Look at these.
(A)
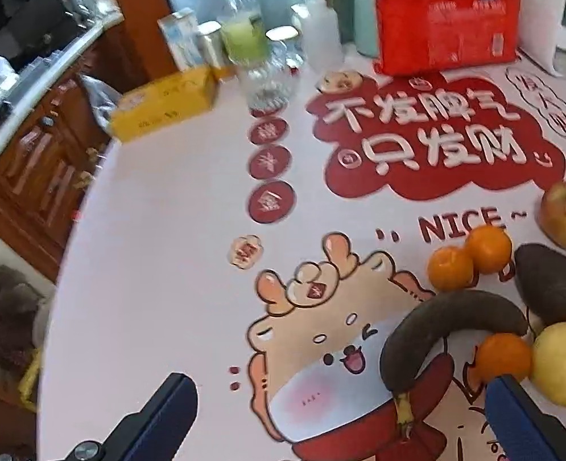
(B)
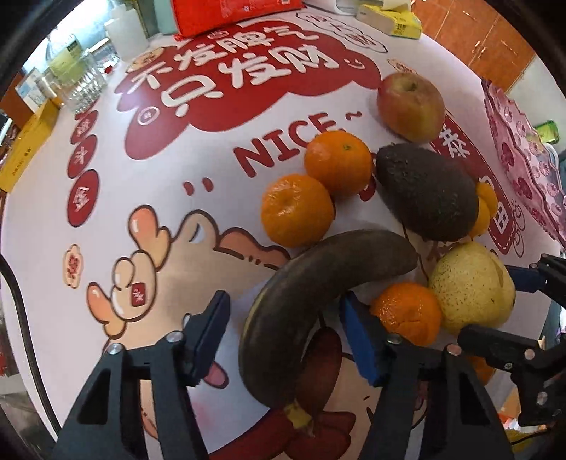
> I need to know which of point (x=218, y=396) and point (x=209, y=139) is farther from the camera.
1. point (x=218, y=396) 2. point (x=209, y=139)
2
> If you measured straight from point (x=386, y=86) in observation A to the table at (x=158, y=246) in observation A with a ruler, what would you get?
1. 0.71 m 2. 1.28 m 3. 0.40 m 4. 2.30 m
3
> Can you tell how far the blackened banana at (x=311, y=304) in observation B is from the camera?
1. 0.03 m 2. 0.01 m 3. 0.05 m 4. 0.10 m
4
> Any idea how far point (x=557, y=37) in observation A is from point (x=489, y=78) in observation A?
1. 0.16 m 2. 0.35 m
1
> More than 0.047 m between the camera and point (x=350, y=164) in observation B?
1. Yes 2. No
1
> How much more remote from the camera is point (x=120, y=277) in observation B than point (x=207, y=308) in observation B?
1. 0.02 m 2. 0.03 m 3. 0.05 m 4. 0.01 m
2
